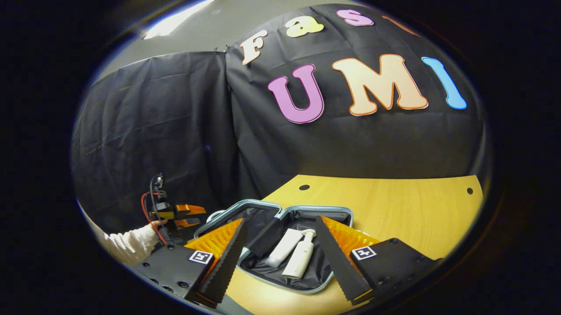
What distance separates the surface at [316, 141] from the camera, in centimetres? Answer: 67.8 cm.
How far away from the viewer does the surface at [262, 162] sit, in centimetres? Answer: 91.4 cm.
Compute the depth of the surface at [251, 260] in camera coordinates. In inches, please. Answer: 11.6 in.
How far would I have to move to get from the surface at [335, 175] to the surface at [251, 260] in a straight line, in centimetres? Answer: 59.1 cm.
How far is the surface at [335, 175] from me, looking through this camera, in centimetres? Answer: 69.3 cm.
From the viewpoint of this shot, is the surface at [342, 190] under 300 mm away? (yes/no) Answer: No.
